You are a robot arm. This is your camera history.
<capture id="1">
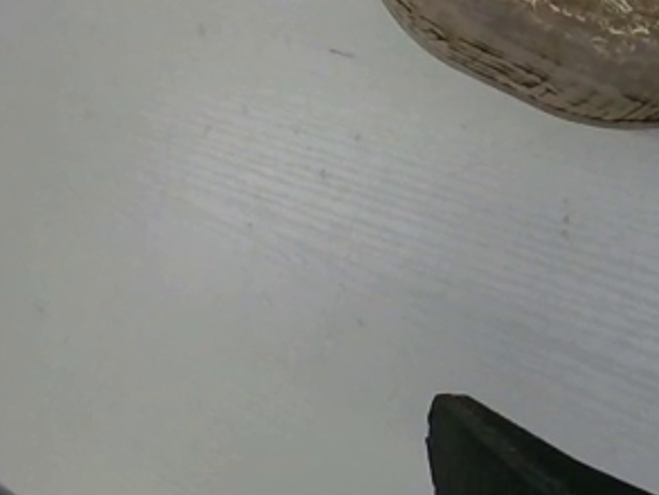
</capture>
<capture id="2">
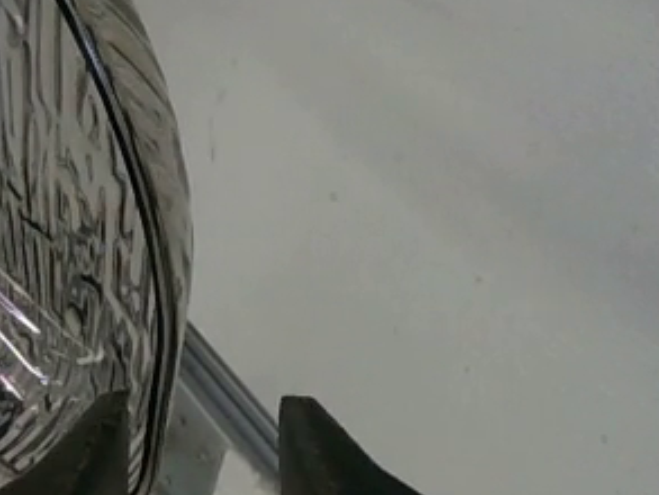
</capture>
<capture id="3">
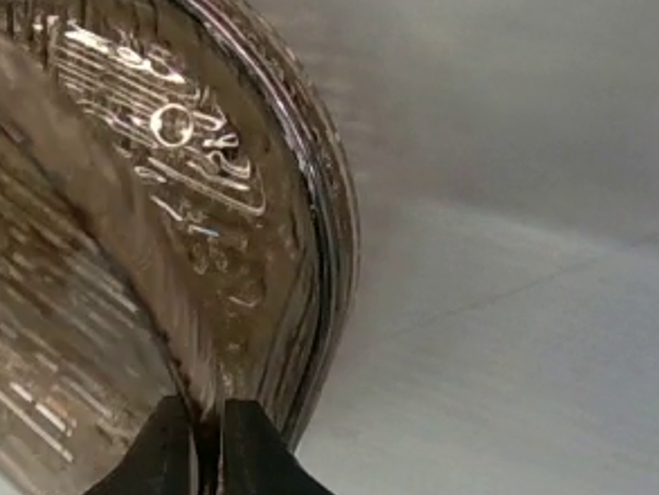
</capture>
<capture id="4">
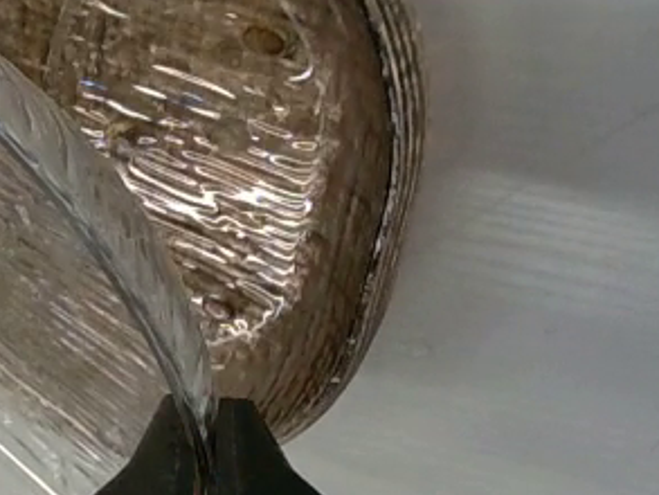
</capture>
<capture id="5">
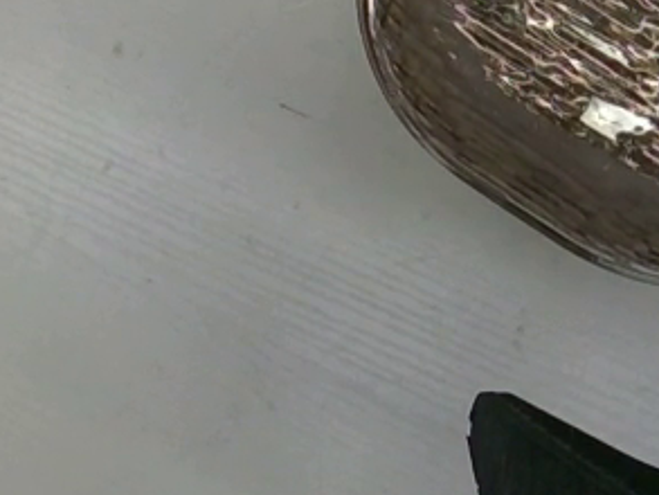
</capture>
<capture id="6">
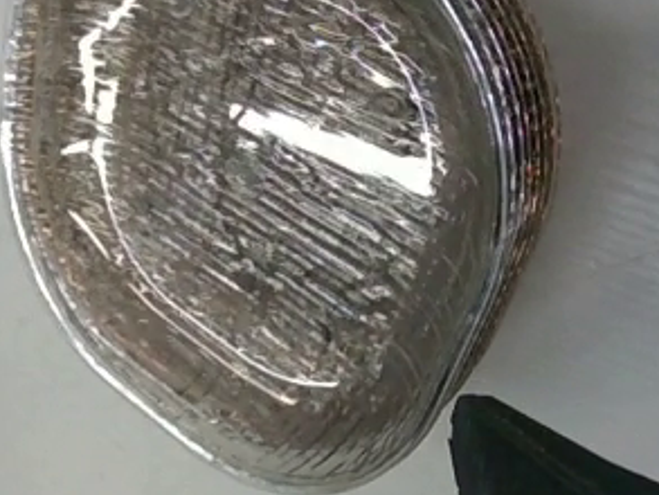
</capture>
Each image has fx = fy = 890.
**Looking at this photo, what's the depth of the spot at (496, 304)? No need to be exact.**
About 19 cm

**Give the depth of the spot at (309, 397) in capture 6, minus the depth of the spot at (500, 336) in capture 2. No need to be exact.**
-13 cm

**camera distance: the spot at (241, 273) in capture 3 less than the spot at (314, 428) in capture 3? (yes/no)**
Yes

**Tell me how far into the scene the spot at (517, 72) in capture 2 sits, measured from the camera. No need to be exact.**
About 33 cm

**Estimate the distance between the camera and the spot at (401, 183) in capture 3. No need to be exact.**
About 18 cm

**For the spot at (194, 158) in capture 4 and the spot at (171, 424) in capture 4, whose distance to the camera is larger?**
The spot at (194, 158) in capture 4

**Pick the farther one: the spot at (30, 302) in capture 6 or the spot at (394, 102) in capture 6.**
The spot at (30, 302) in capture 6

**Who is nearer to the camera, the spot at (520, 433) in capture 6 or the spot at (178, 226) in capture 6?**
The spot at (520, 433) in capture 6

